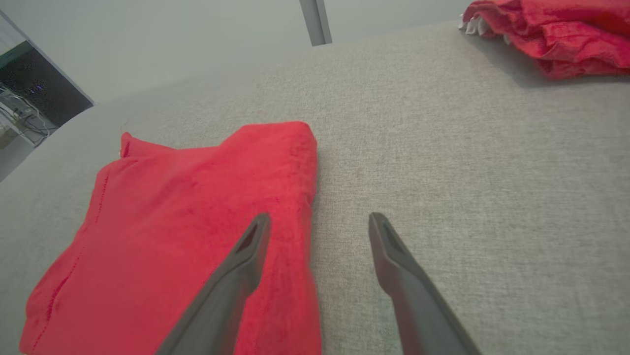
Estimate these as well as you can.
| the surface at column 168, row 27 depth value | 668 millimetres |
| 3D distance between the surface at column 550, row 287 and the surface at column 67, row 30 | 1233 millimetres |
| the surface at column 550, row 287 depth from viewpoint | 109 millimetres |
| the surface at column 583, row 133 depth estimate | 146 millimetres |
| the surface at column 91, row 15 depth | 675 millimetres |
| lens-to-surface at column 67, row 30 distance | 724 millimetres |
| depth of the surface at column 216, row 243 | 130 millimetres |
